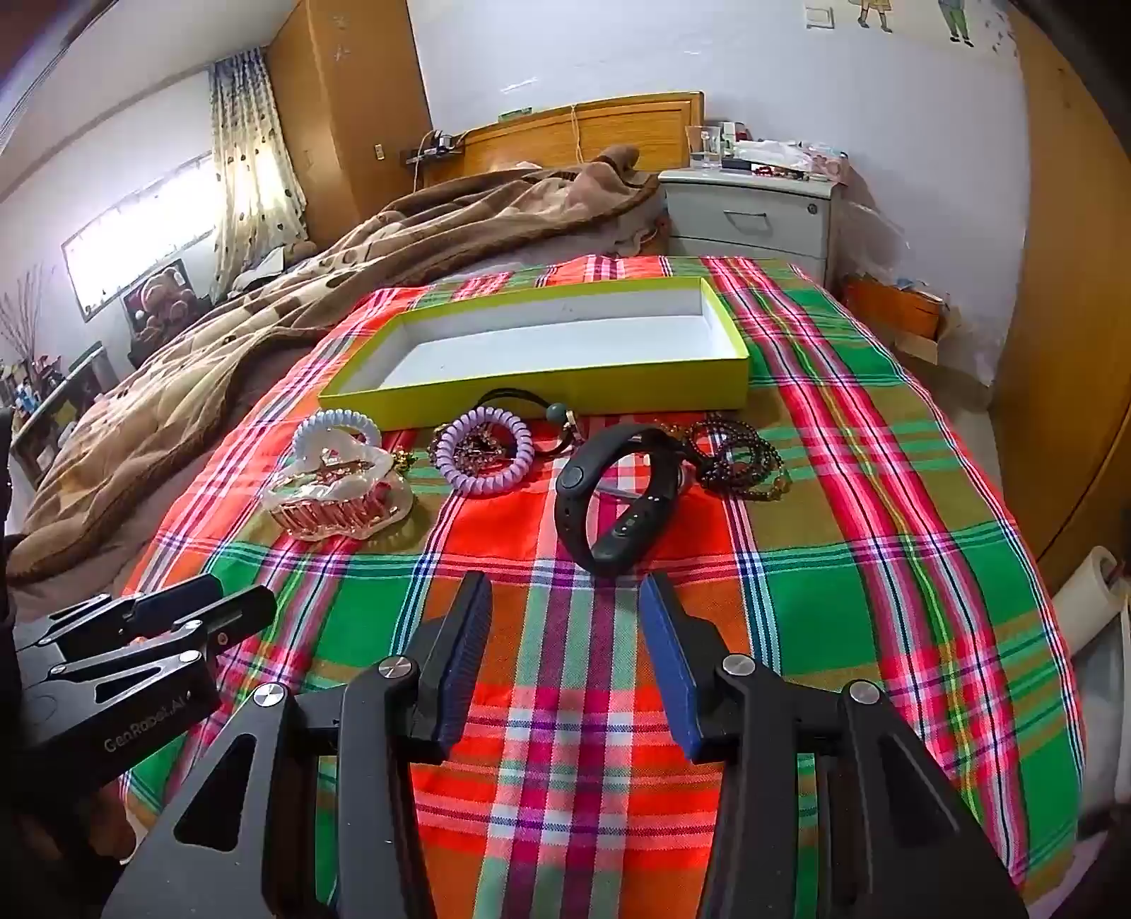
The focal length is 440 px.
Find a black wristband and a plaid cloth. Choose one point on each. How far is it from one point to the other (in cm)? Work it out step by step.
Black wristband: at (630, 537), depth: about 17.2 cm
Plaid cloth: at (893, 569), depth: about 14.4 cm
Offset in the image plane: about 11.6 cm
Depth offset = 17.2 - 14.4 = 2.8 cm
Total distance = sqrt(offset in the image plane^2 + depth offset^2) = sqrt(11.6^2 + 2.8^2) = 11.9 cm
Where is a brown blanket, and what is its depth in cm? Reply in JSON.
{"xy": [230, 336], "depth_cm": 76.0}
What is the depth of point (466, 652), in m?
0.089
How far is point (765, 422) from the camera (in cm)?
23.1
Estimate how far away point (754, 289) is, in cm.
37.7
